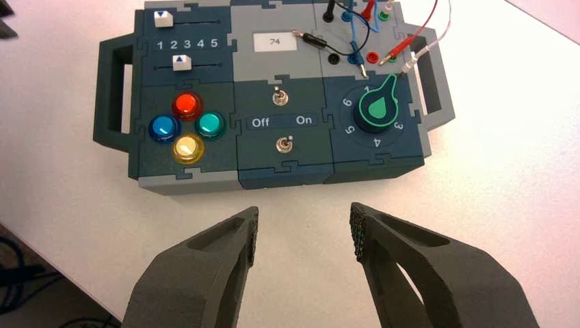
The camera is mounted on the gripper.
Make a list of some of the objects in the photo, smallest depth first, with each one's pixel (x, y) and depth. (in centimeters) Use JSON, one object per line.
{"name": "modular control panel box", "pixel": [202, 96], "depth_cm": 31.0}
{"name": "black banana plug cable", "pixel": [310, 39], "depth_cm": 32.8}

